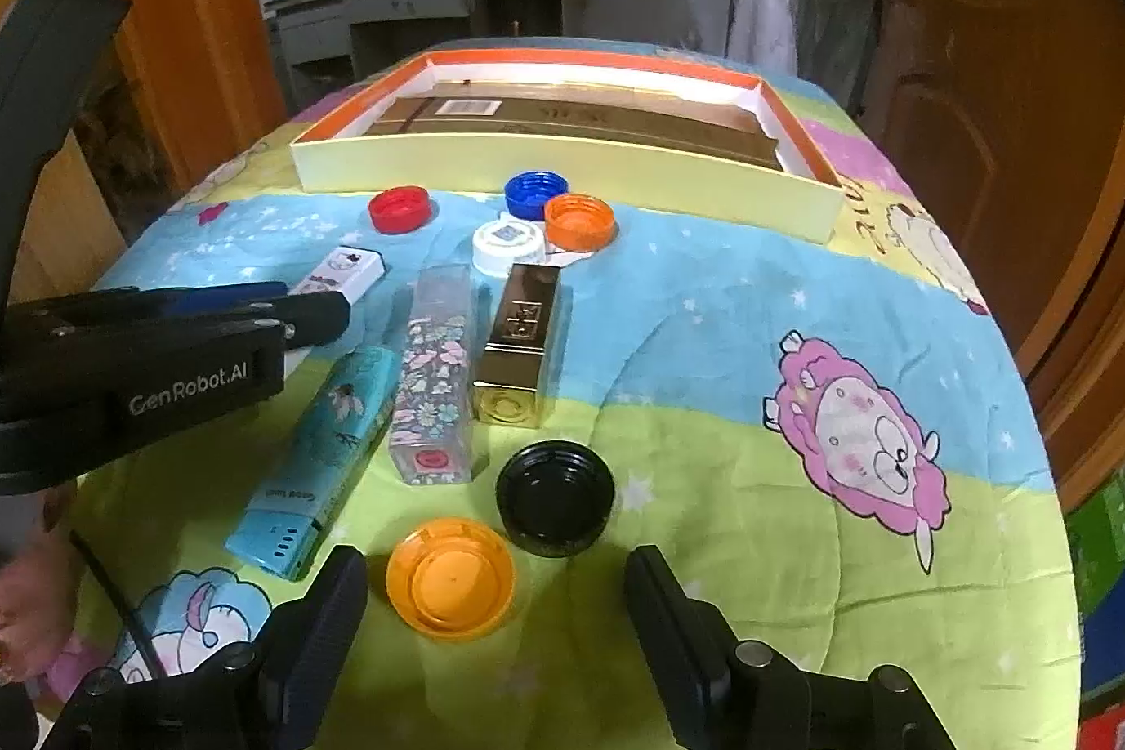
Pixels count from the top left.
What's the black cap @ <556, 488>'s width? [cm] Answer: roughly 3.0 cm
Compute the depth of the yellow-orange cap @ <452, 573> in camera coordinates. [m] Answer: roughly 0.124 m
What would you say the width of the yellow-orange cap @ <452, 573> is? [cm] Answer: roughly 3.1 cm
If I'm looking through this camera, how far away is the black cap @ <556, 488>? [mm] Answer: roughly 126 mm
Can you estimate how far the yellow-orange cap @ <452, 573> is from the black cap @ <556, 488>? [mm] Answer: roughly 34 mm
